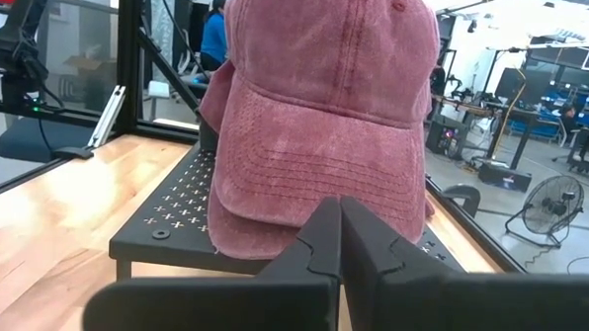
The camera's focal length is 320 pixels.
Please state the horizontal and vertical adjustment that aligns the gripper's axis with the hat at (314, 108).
I'd say 0.7 centimeters left and 1.7 centimeters up.
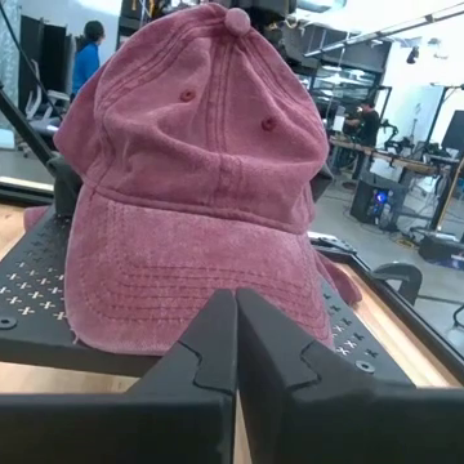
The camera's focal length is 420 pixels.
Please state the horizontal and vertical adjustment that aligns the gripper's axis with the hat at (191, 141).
I'd say 1.2 centimeters left and 2.4 centimeters up.
